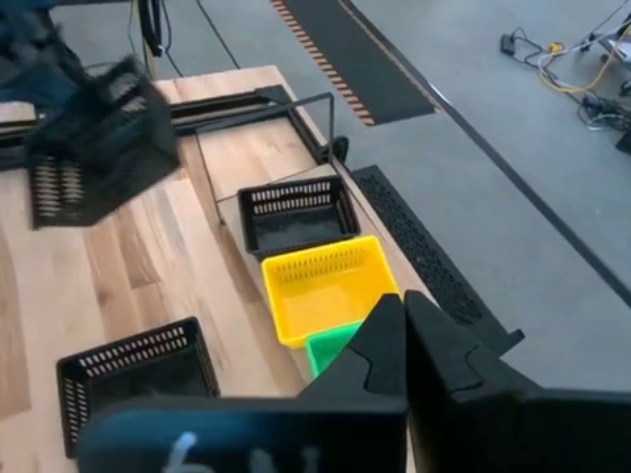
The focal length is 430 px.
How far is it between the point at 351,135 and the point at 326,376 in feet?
7.323

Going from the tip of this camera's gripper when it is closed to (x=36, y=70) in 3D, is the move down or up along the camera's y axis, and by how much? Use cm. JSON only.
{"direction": "up", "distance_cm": 15.3}

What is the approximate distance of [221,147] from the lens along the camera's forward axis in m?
0.823

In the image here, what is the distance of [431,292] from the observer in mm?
992

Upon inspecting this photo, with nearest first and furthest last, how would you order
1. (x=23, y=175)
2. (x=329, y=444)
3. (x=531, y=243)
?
(x=329, y=444), (x=23, y=175), (x=531, y=243)

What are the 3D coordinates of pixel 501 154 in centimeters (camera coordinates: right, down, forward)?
(101.7, -45.0, 224.9)

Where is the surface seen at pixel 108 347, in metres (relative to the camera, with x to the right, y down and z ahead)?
(-0.242, 0.131, 0.524)

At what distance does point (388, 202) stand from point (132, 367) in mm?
783

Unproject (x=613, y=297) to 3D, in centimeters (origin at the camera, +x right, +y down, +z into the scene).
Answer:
(128.6, 26.4, 172.0)

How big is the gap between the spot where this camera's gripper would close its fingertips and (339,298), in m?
0.488

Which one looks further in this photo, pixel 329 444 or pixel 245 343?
pixel 245 343

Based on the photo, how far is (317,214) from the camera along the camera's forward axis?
2.268 ft

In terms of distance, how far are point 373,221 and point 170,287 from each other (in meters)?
0.322

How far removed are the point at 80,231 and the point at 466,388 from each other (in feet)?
2.386

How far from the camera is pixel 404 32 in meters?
2.998

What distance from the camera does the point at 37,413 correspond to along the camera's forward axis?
52.1cm

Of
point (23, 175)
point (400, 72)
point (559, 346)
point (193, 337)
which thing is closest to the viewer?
point (193, 337)

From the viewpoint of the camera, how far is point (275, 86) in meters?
0.936

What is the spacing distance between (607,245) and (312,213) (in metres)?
1.855

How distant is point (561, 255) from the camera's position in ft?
6.044

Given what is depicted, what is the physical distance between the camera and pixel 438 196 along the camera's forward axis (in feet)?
6.573

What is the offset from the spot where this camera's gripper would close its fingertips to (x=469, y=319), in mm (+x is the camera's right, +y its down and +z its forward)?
(336, 173, 847)

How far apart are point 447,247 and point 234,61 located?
5.446 ft

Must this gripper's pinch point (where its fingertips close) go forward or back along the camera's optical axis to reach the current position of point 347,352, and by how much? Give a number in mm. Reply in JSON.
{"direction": "back", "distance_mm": 36}

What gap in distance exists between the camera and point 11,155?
738mm

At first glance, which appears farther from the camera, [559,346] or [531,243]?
[531,243]

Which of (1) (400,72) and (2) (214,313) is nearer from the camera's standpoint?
(2) (214,313)
